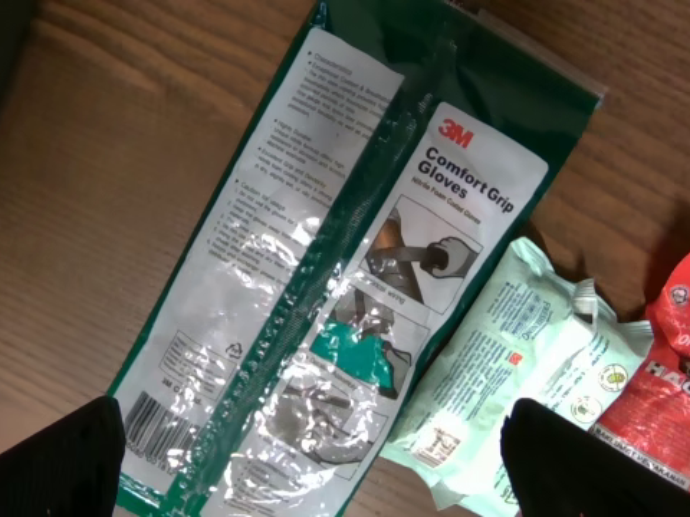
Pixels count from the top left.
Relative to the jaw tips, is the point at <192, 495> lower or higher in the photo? lower
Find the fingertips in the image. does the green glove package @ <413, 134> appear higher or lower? higher
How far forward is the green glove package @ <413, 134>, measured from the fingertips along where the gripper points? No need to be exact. 0.14 m
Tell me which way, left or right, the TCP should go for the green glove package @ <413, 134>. right
